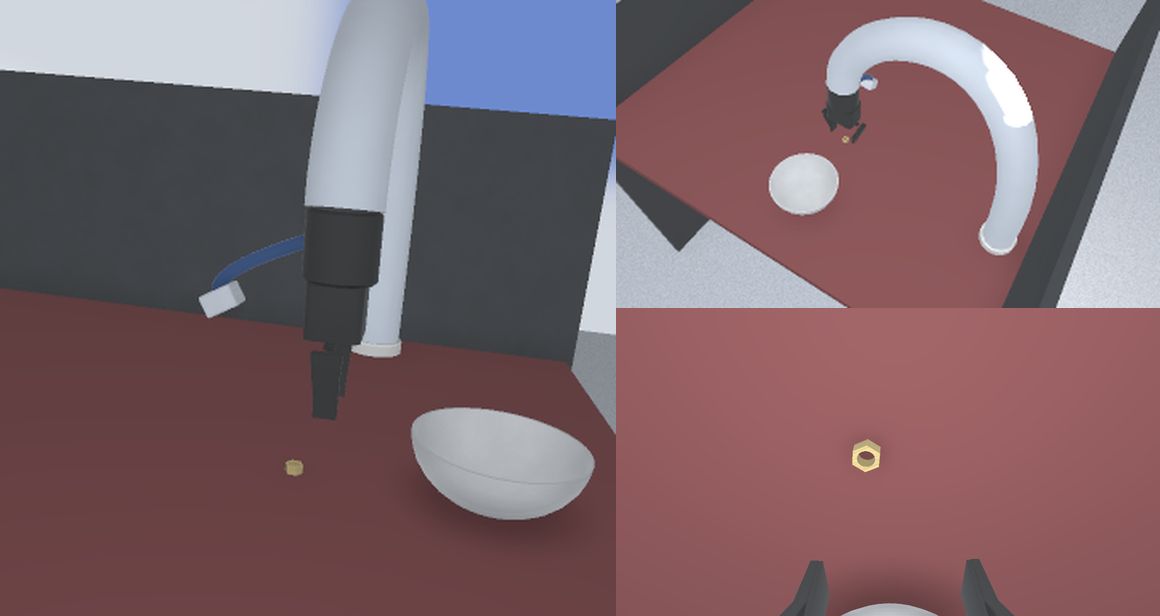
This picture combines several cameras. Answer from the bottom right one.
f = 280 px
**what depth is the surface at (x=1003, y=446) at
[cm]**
About 16.9cm from the camera.

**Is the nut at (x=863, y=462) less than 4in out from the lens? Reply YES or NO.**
NO.

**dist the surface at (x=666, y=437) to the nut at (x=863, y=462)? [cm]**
Just about 12.2cm.

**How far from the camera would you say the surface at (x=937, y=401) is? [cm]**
It's about 15.6cm away.

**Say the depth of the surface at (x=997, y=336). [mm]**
138mm from the camera.

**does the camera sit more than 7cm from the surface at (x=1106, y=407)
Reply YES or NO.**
YES.

